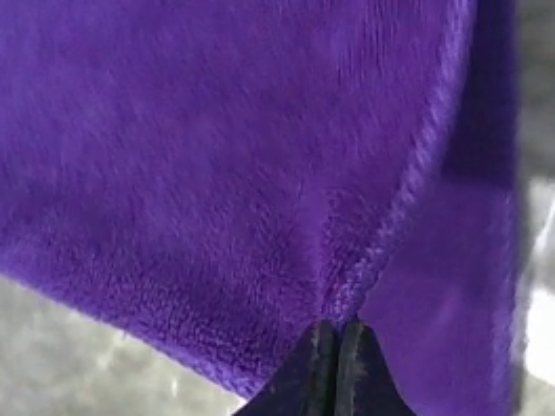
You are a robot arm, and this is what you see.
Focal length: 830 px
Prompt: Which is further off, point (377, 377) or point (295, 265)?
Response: Point (295, 265)

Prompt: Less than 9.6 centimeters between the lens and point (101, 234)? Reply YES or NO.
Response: NO

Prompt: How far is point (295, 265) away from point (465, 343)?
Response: 5.9 centimeters

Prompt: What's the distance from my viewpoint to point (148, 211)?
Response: 20.9 centimeters

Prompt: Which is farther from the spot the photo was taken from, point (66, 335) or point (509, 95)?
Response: Point (66, 335)

